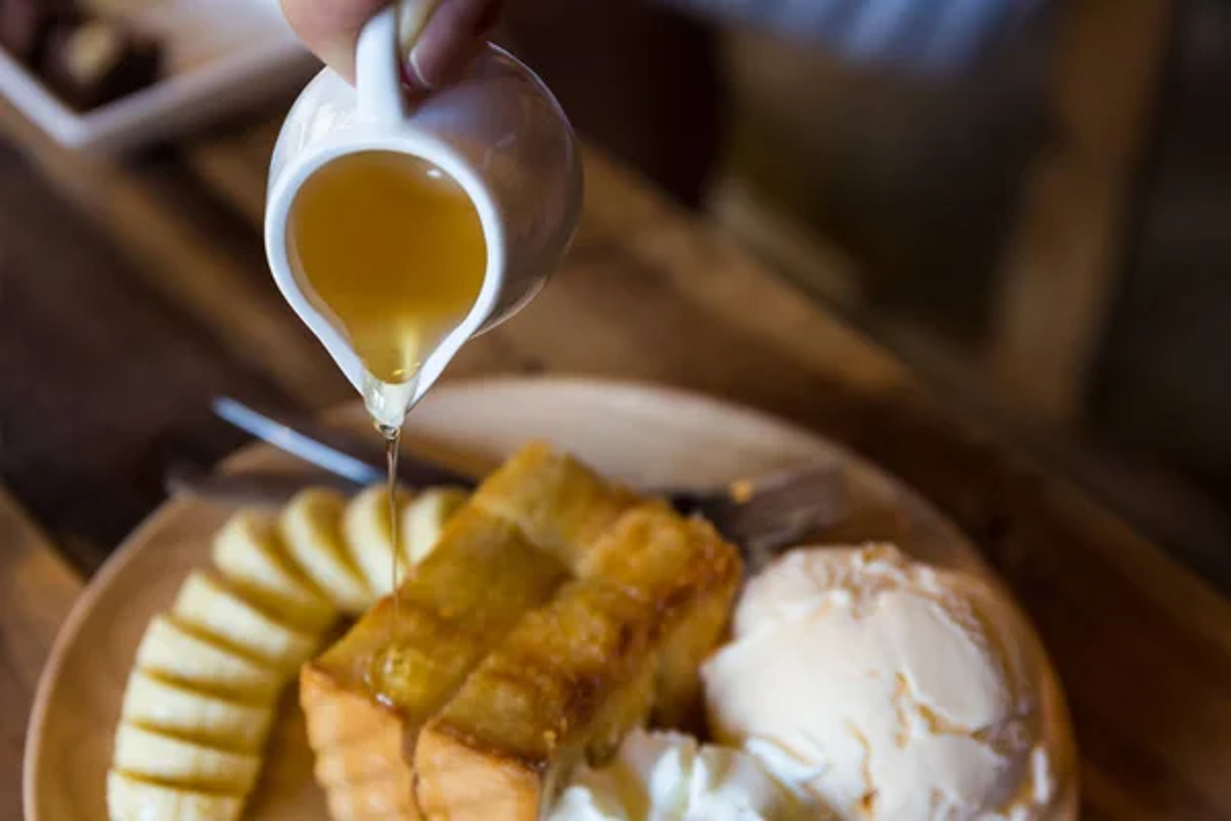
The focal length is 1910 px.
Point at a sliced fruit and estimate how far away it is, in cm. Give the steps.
Location: (195, 715)
Endpoints: (124, 696), (267, 733)
Size in the image = sqrt((267 - 124)**2 + (733 - 696)**2) = 148 px
True size ~ 3.0 cm
Distance = focal length * true size / size in the image = 1910 * 3.0 / 148 = 38.7 cm
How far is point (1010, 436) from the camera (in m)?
0.497
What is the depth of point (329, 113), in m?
0.315
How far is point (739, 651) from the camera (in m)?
0.401
